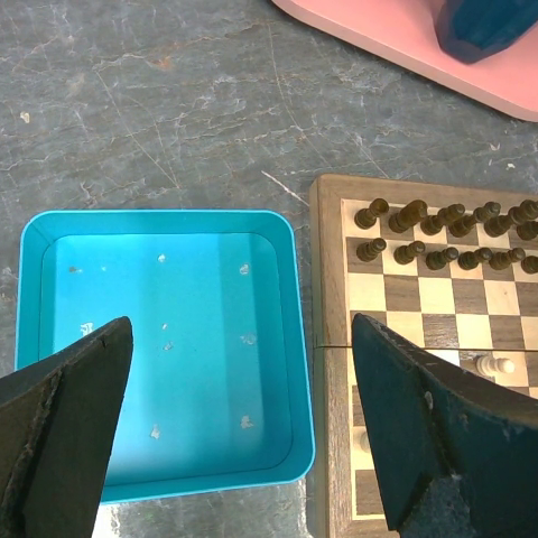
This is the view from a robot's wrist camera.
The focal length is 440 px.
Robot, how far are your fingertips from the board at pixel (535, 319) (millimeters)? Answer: 331 mm
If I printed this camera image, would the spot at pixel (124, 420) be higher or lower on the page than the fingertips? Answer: lower
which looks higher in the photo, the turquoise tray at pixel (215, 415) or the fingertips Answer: the fingertips
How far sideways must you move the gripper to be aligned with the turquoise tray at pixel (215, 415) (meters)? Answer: 0.021 m left
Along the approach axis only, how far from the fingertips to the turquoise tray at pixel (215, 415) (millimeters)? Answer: 48 mm
